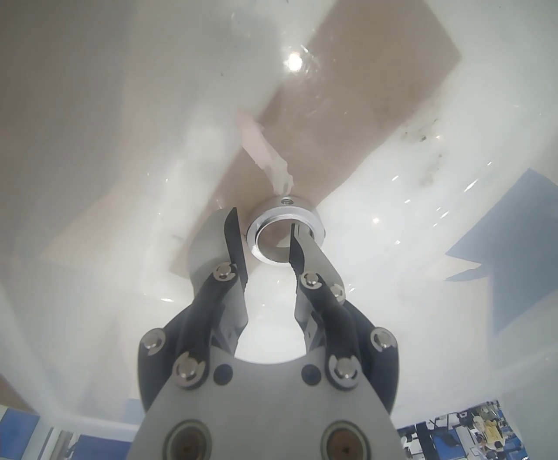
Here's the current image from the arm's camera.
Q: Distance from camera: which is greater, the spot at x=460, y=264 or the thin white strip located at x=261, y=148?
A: The spot at x=460, y=264.
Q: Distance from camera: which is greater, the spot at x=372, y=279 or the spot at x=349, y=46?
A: The spot at x=372, y=279.
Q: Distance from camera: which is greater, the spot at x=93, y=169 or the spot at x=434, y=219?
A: The spot at x=434, y=219.
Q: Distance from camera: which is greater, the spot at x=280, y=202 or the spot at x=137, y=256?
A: The spot at x=137, y=256.
